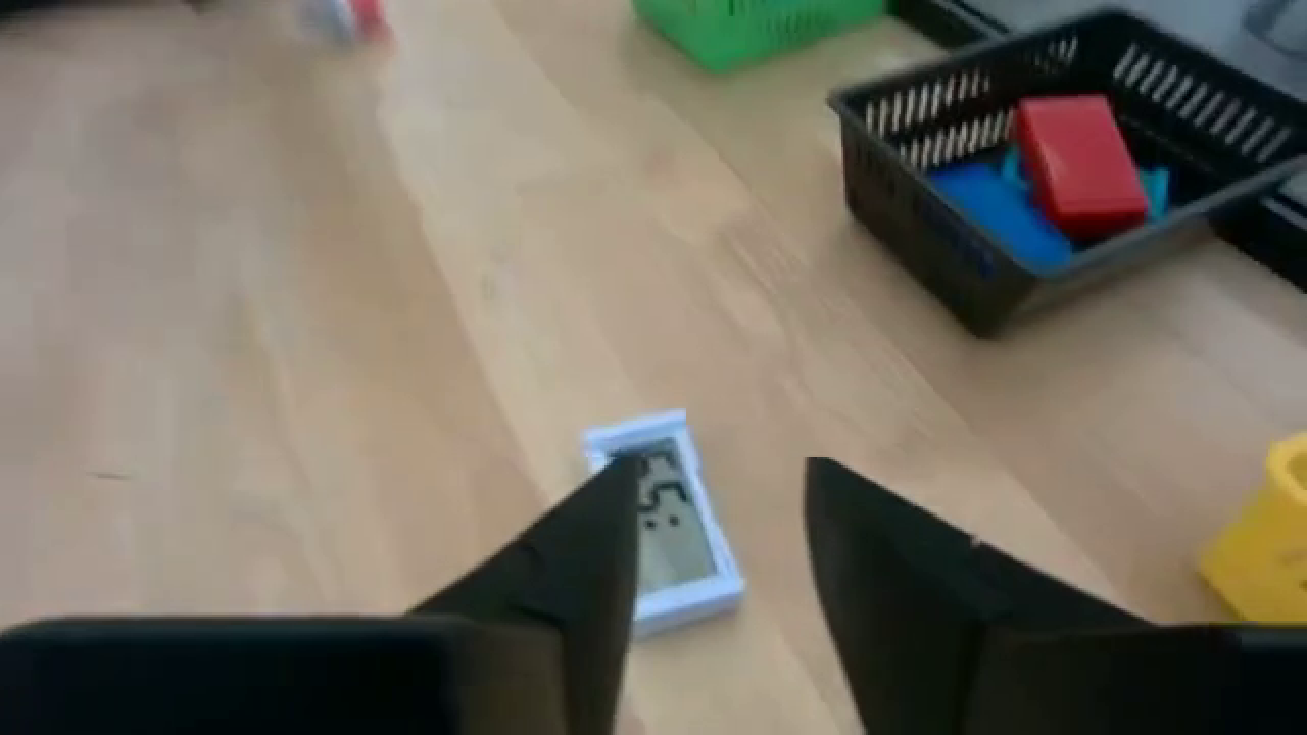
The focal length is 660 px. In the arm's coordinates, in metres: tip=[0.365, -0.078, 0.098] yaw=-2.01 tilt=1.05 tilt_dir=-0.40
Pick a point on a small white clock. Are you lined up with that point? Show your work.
Small white clock: pixel (691, 582)
Spot straight below the gripper: (720, 664)
Gap right in the image ≈ -0.007 m
Gap up in the image ≈ 0.017 m
Image right, in the arm's axes = (cos(yaw), sin(yaw)) = (cos(-2.01), sin(-2.01)) = (-0.425, -0.905)
Image up, in the arm's axes = (-sin(yaw), cos(yaw)) = (0.905, -0.425)
Move = gap right * image right + gap up * image up = -0.007 * (-0.425, -0.905) + 0.017 * (0.905, -0.425) = (0.018, -0.001) m
New position = tip + move = (0.365, -0.078) + (0.018, -0.001) = (0.383, -0.079) m
Length of the move = sqrt(0.018^2 + (-0.001)^2) = 0.018 m
Lined up (within 0.02 m)? 0.018 < 0.02, so yes
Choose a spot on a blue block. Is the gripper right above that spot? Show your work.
Blue block: pixel (987, 197)
Spot straight below the gripper: (720, 664)
Gap right in the image ≈ 0.121 m
Gap up in the image ≈ 0.174 m
Image right, in the arm's axes = (cos(yaw), sin(yaw)) = (cos(-2.01), sin(-2.01)) = (-0.425, -0.905)
Image up, in the arm's axes = (-sin(yaw), cos(yaw)) = (0.905, -0.425)
Move = gap right * image right + gap up * image up = 0.121 * (-0.425, -0.905) + 0.174 * (0.905, -0.425) = (0.106, -0.183) m
New position = tip + move = (0.365, -0.078) + (0.106, -0.183) = (0.471, -0.261) m
Length of the move = sqrt(0.106^2 + (-0.183)^2) = 0.211 m
Lined up (within 0.02 m)? 0.211 >= 0.02, so no
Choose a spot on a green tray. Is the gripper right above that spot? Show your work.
Green tray: pixel (728, 31)
Spot straight below the gripper: (720, 664)
Gap right in the image ≈ 0.022 m
Gap up in the image ≈ 0.305 m
Image right, in the arm's axes = (cos(yaw), sin(yaw)) = (cos(-2.01), sin(-2.01)) = (-0.425, -0.905)
Image up, in the arm's axes = (-sin(yaw), cos(yaw)) = (0.905, -0.425)
Move = gap right * image right + gap up * image up = 0.022 * (-0.425, -0.905) + 0.305 * (0.905, -0.425) = (0.267, -0.150) m
New position = tip + move = (0.365, -0.078) + (0.267, -0.150) = (0.632, -0.228) m
Length of the move = sqrt(0.267^2 + (-0.150)^2) = 0.306 m
Lined up (within 0.02 m)? 0.306 >= 0.02, so no
